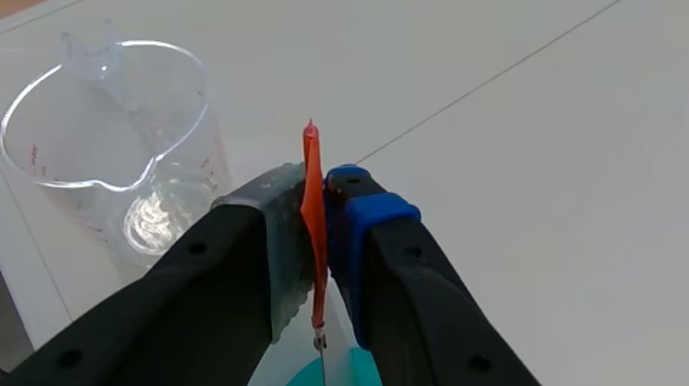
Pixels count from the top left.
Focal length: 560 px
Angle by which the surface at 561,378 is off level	0°
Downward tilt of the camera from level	58°
